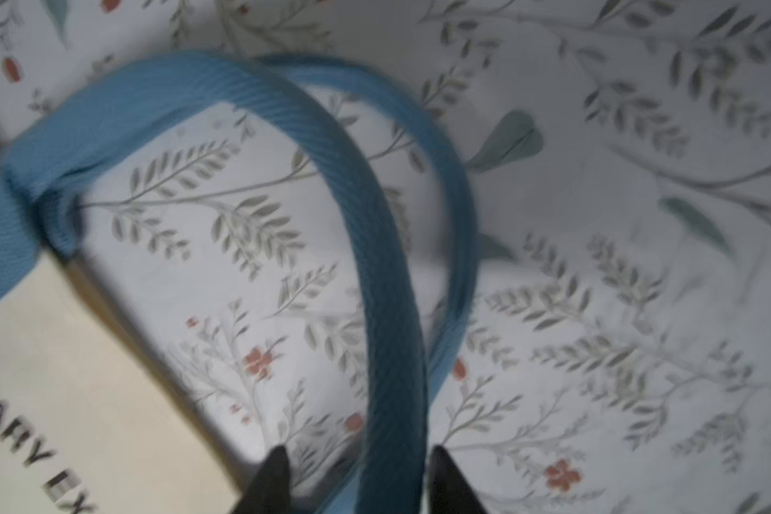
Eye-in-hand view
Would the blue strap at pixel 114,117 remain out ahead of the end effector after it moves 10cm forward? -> nope
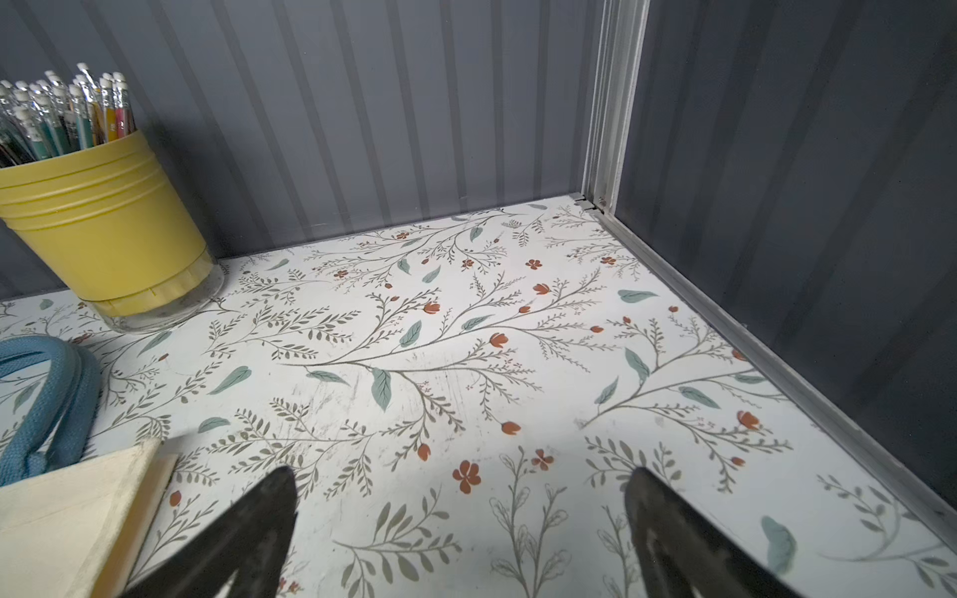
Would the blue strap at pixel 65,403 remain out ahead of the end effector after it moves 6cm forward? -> yep
